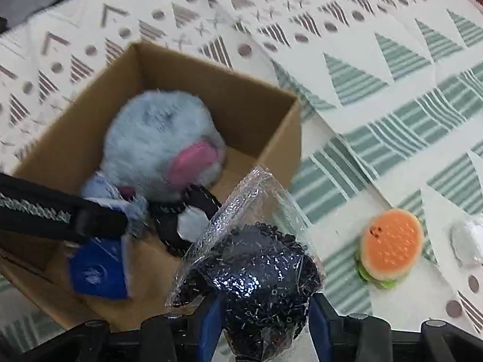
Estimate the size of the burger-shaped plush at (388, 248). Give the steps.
Physical size ≈ 6.7 cm
Opposite edges: (366, 280), (412, 214)
Size in pixels = √((412 − 366)² + (280 − 214)²) = 80 px
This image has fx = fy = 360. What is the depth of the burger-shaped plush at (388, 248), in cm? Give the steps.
Distance = focal length × physical size ÷ size in pixels = 360 × 6.7 ÷ 80 = 30.1 cm
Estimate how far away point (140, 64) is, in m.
0.282
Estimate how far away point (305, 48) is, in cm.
39.0
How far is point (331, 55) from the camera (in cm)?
38.9
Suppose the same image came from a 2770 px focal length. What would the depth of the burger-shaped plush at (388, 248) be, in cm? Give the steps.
Distance = focal length × physical size ÷ size in pixels = 2770 × 6.7 ÷ 80 = 232.0 cm
